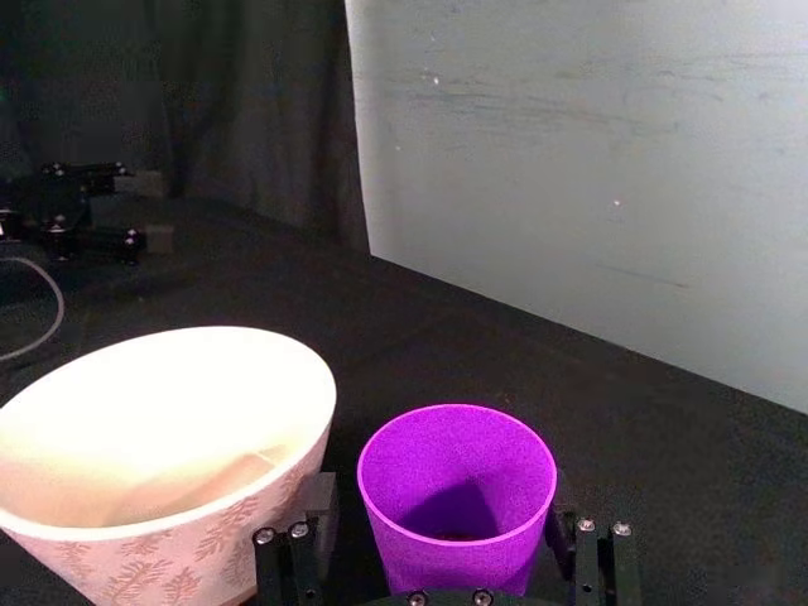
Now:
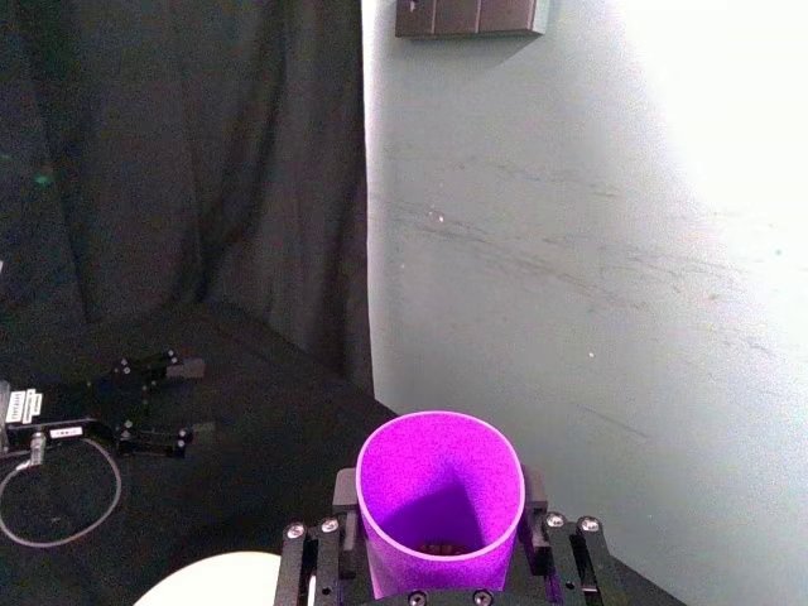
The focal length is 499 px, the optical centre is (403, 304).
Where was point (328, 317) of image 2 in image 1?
[320, 210]
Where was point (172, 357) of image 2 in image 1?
[120, 168]
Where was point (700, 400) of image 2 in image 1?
[746, 229]
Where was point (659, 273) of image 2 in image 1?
[695, 82]
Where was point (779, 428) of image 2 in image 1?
out of view
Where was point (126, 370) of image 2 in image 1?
[59, 172]
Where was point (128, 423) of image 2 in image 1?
[60, 217]
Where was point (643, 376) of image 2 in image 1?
[677, 215]
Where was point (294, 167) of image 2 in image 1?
[268, 36]
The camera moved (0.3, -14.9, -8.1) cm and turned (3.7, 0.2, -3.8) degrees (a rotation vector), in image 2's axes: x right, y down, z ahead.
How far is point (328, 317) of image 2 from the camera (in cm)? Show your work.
In image 1: (320, 210)
Lens distortion: small
With the camera's turn undone = (320, 210) rotated by (-3.7, -0.2, 3.8) degrees = (324, 238)
Shift in y = 238 - 317 = -79 px
Pixels from centre = 238 - 304 = -66 px
Depth = (focal length · move down - pixels from centre · move ahead) / shift = (499 · (-14.9) - (-66) · (-8.1)) / (-79) = (-7435.1 - 534.6) / (-79) = -7969.7 / (-79) = 100.9 cm
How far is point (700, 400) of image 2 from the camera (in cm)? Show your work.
In image 1: (746, 229)
Lens distortion: small
With the camera's turn undone = (746, 229) rotated by (-3.7, -0.2, 3.8) degrees = (744, 284)
Shift in y = 284 - 400 = -116 px
Pixels from centre = 284 - 304 = -20 px
Depth = (focal length · move down - pixels from centre · move ahead) / shift = (499 · (-14.9) - (-20) · (-8.1)) / (-116) = (-7435.1 - 162) / (-116) = -7597.1 / (-116) = 65.5 cm
